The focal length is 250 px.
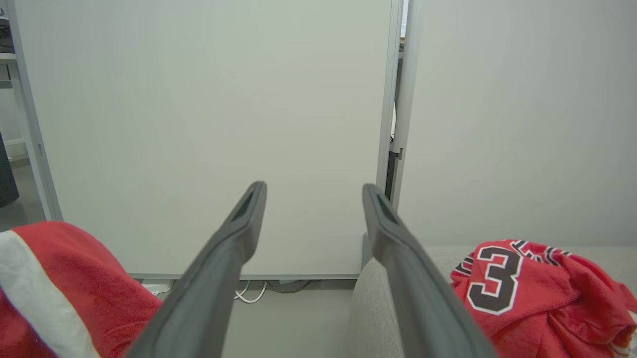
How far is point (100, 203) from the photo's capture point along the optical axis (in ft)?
2.340

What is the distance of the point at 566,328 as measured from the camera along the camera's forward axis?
0.664ft

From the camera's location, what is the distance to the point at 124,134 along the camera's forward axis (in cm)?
65.5

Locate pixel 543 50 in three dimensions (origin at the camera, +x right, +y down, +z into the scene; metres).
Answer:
(0.591, -0.330, 0.600)

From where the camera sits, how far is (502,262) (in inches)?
9.84

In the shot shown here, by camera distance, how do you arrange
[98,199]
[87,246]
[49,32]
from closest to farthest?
[87,246] < [49,32] < [98,199]

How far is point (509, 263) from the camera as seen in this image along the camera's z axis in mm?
245

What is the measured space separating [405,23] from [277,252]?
0.735 metres

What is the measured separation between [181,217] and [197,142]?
239 mm

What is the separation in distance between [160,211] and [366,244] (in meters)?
0.633

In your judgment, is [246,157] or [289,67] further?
[246,157]

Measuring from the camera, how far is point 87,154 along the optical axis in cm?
66.8

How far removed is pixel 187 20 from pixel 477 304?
30.51 inches

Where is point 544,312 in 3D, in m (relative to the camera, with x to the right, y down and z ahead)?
(0.210, 0.124, 0.212)

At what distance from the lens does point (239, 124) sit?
65.4cm

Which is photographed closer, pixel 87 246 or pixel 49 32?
pixel 87 246

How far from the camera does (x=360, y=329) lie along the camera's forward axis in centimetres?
39.7

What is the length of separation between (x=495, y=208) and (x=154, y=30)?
107.0cm

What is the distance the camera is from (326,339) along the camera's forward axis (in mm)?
668

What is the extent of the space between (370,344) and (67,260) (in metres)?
0.360

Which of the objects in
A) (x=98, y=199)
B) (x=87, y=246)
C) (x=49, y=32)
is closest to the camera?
(x=87, y=246)

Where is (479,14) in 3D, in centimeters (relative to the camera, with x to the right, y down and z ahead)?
(40.2, -40.2, 57.6)

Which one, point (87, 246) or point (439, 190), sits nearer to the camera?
point (87, 246)
